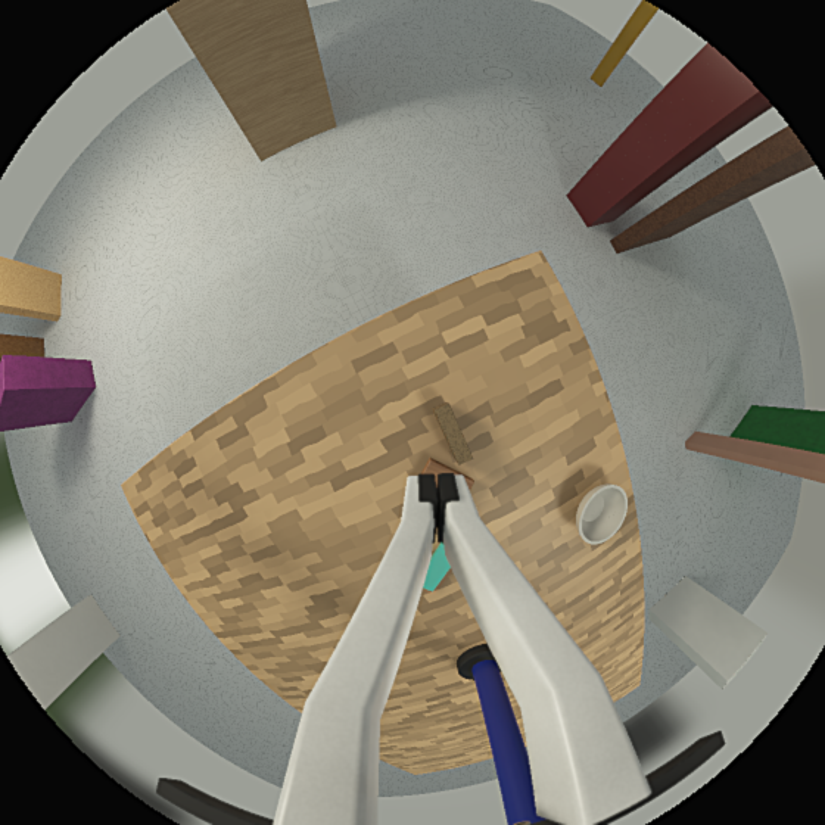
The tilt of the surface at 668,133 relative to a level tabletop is 90°.
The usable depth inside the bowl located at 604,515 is 3.0cm.
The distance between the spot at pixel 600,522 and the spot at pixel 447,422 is 27.9cm.
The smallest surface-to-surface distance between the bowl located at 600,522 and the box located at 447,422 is 16.5cm.
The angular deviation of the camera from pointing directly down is 4°.
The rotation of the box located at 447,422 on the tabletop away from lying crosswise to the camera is 65°.
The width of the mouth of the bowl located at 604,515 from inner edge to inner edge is 7.8cm.
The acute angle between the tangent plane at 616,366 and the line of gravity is 90°.
